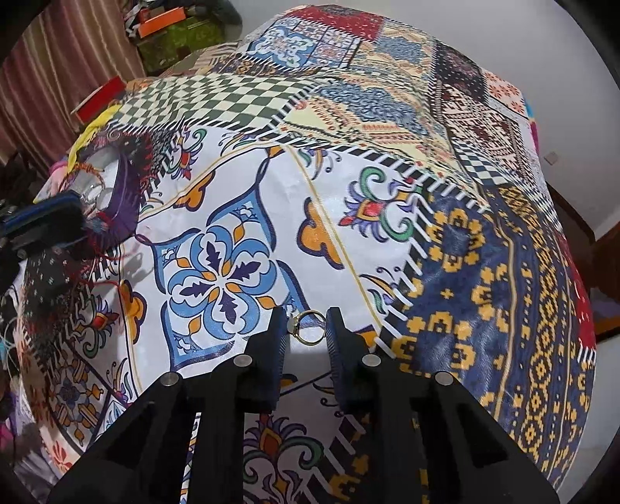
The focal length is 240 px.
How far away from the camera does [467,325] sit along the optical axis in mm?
90

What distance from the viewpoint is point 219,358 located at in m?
0.117

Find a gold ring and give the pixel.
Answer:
[308, 328]

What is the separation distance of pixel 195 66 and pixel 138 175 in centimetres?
90.3

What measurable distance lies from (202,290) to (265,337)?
62 mm

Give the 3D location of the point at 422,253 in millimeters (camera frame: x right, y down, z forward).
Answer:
(68, -2, 123)

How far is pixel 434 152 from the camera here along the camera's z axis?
17.2 centimetres

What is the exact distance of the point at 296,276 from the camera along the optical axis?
0.429ft

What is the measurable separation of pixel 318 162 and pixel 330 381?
0.399 feet

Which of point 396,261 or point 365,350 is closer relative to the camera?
point 365,350

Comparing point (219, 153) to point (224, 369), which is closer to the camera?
point (224, 369)

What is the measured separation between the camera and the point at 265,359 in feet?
0.266

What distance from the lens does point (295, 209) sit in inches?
5.32

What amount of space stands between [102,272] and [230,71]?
0.414 m

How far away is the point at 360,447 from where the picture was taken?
0.075 metres

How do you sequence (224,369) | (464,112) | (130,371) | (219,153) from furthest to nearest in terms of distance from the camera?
(464,112)
(219,153)
(130,371)
(224,369)

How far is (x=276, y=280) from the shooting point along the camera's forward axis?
132 mm

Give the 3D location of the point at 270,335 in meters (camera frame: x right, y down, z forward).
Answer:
(-0.013, 0.033, 0.096)
